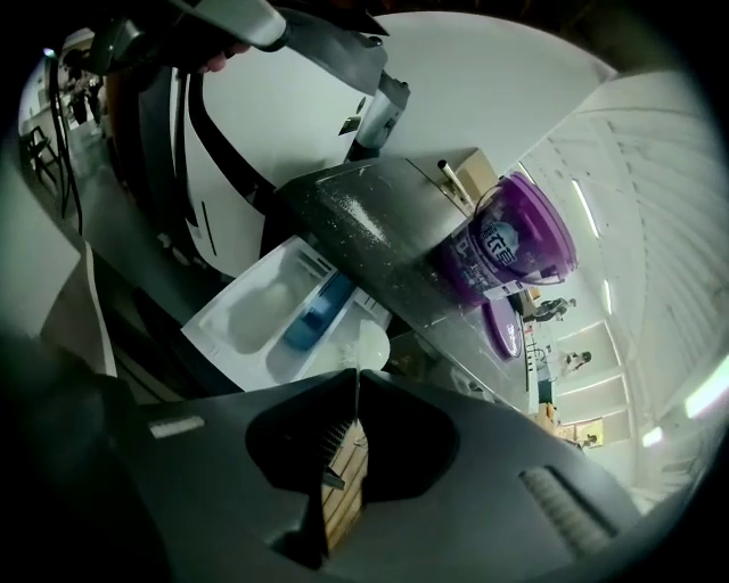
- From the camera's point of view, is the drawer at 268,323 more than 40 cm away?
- No
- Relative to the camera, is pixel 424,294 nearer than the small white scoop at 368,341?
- No
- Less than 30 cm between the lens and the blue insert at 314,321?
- Yes
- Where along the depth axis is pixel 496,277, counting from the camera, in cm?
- 19.7 cm
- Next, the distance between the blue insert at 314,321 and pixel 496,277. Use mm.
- 236 mm
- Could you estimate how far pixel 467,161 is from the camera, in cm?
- 91.4 cm
